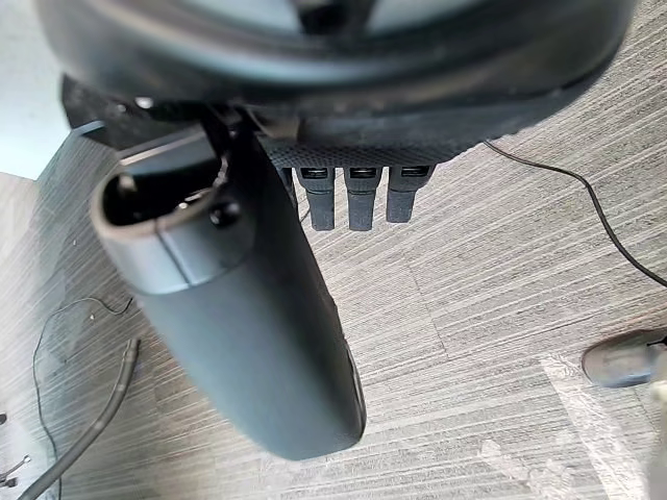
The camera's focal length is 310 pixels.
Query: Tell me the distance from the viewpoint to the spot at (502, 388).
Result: 548 millimeters.
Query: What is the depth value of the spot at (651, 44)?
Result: 477 millimeters.
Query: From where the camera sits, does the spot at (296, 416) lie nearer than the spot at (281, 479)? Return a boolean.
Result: True
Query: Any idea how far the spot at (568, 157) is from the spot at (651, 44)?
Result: 211 millimeters.
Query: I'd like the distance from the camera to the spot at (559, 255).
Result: 522 millimeters.
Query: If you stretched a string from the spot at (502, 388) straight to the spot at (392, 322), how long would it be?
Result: 227 millimeters.
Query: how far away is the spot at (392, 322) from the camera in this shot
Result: 663 millimeters.
